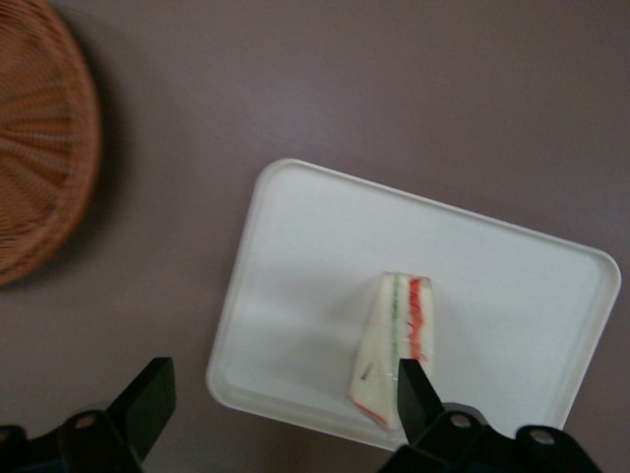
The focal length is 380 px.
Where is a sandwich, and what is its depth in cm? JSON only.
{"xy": [400, 336], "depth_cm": 34.6}
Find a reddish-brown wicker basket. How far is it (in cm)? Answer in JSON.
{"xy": [39, 149], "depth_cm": 36.2}
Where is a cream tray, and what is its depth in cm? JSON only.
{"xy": [315, 255], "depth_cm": 38.7}
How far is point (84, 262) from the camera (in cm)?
38.8
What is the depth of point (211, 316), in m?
0.40
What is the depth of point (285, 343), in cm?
40.0
